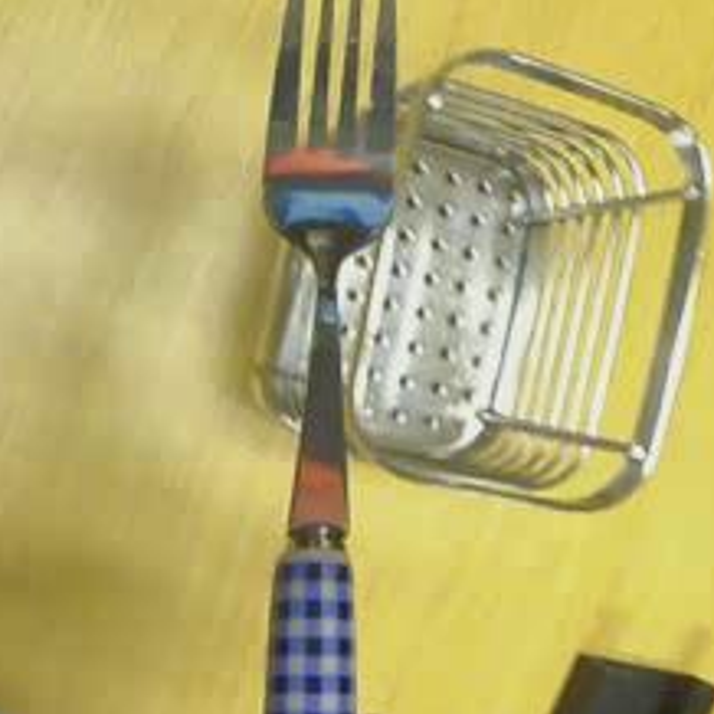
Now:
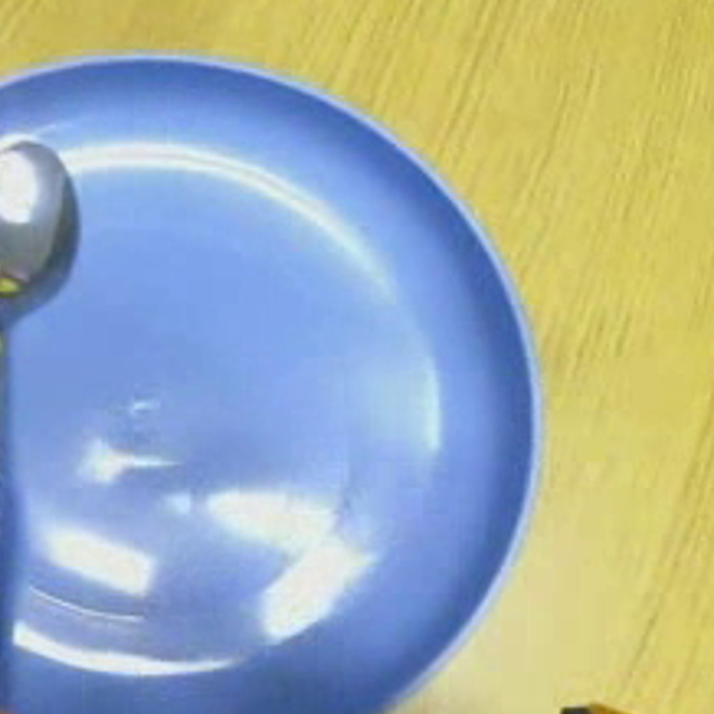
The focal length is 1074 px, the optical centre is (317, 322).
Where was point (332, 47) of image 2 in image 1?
out of view
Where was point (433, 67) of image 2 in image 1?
out of view
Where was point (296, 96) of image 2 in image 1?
out of view
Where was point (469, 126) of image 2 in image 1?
out of view
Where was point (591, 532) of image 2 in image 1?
out of view
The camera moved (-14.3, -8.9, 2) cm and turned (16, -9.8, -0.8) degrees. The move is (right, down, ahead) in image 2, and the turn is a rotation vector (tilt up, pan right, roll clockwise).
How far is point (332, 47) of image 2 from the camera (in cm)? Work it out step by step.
Same point in image 1: out of view, so can't triangulate
Depth by eye ≈ 34.1 cm
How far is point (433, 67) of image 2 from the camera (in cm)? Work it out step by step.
Same point in image 1: out of view, so can't triangulate
Depth by eye ≈ 34.3 cm
